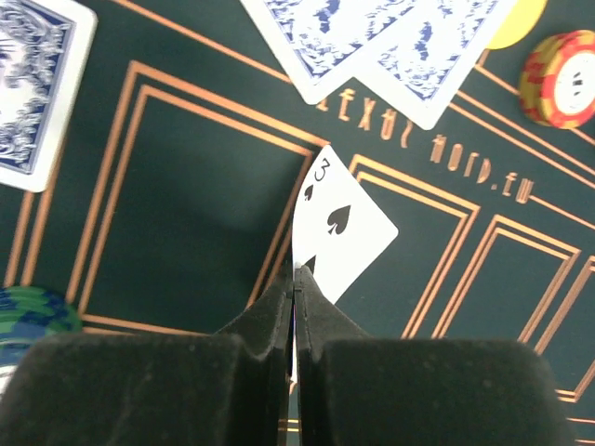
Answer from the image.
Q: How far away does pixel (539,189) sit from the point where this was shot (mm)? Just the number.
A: 196
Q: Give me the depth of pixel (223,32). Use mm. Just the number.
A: 127
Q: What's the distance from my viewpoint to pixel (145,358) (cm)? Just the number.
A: 3.3
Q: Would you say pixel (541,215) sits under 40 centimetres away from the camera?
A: yep
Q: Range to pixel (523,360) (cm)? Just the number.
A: 3.3
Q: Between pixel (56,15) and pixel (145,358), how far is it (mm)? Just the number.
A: 126
